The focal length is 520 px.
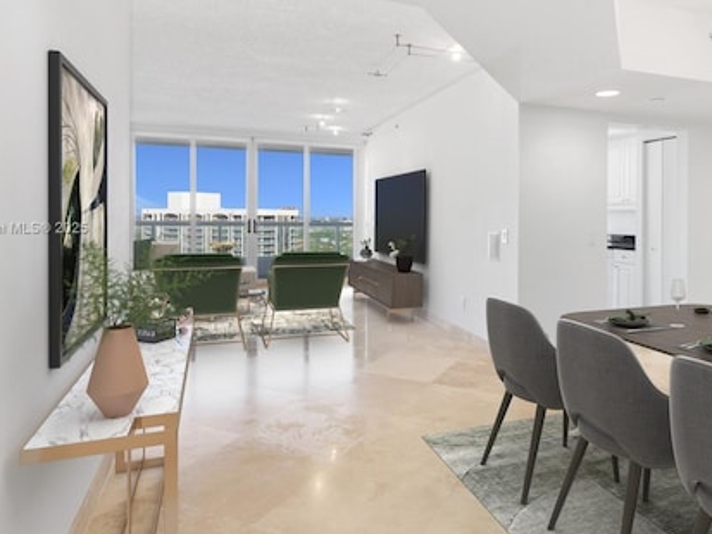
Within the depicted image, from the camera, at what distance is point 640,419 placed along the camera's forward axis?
68.0 inches

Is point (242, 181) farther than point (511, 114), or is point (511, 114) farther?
point (242, 181)

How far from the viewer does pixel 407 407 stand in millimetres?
3540

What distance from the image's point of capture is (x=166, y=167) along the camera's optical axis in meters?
9.19

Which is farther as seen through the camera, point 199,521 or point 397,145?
point 397,145

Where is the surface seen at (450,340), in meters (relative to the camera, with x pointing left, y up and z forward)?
(-1.01, -0.75, 5.38)

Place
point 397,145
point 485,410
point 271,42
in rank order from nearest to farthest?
1. point 485,410
2. point 271,42
3. point 397,145

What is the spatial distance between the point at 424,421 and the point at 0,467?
2.30m

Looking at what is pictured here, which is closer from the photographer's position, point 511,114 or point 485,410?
point 485,410

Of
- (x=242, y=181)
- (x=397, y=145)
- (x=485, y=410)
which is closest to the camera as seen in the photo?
(x=485, y=410)

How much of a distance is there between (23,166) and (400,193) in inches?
223

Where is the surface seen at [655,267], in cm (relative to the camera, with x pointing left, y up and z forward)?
(-332, -1, 540)

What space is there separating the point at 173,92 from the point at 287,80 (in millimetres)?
1667

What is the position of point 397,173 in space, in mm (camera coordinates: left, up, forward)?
(-624, 1363, 7391)

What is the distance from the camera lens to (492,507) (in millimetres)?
2300

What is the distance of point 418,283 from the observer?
248 inches

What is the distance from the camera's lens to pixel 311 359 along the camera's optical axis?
4.81m

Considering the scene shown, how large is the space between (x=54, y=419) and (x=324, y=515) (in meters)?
1.14

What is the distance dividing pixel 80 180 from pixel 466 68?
12.8 ft

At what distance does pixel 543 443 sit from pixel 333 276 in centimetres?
302

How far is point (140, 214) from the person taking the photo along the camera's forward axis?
9.21 m

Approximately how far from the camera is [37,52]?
65.7 inches

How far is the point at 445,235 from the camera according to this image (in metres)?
5.86
